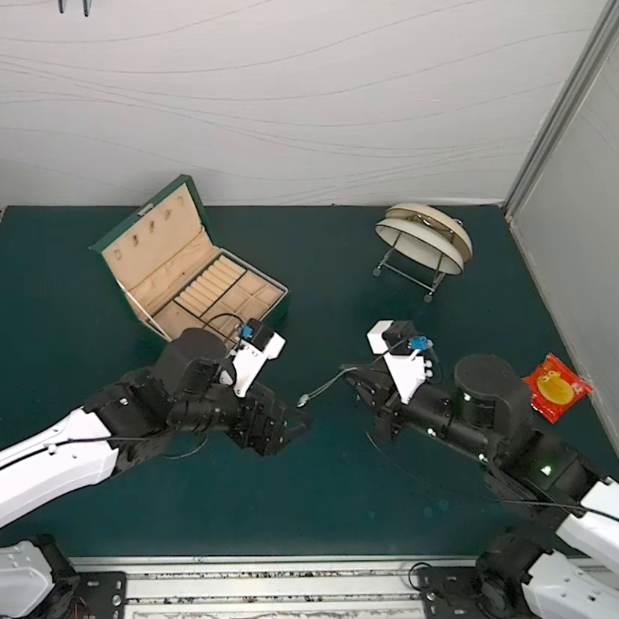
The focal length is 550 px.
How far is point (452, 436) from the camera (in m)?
0.612
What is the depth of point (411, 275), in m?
1.087
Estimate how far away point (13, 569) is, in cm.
58.7
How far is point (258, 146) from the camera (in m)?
1.156
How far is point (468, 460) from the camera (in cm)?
60.9
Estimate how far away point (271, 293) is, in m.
1.041
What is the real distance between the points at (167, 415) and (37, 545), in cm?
24.6
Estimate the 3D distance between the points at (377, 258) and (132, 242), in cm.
48.9
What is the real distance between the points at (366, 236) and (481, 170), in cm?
34.3
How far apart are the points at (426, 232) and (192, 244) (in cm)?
42.6
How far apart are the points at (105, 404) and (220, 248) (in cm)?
55.4
